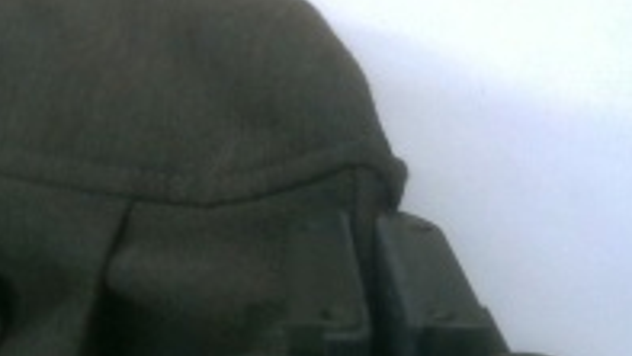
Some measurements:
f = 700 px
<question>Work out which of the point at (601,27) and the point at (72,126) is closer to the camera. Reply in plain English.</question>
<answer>Going with the point at (72,126).</answer>
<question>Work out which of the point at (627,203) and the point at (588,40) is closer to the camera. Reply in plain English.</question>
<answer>Going with the point at (627,203).</answer>
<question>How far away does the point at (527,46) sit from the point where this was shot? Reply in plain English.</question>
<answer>Maybe 0.296 metres.</answer>
